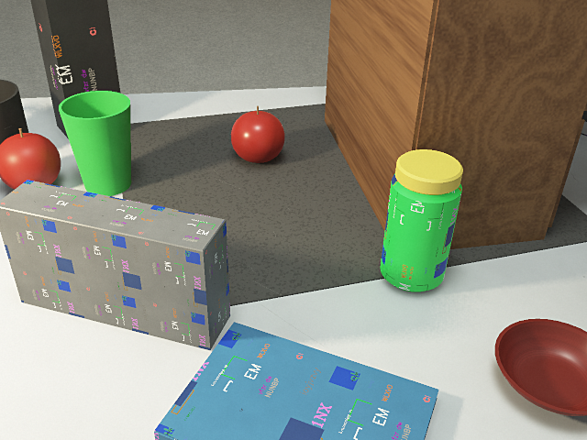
Input: I need the actual distance from the bowl at (546, 364) to the box at (118, 261), not the on-screen one. (in mm) Return JSON.
Output: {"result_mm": 349}
Input: Range to the bowl at (546, 364) (mm)? Return JSON.
Output: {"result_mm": 501}
Input: Not the pixel distance, the real one: how far is the spot at (540, 346) from the cup at (100, 139) (mm)? Return JSON.
Output: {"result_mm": 465}
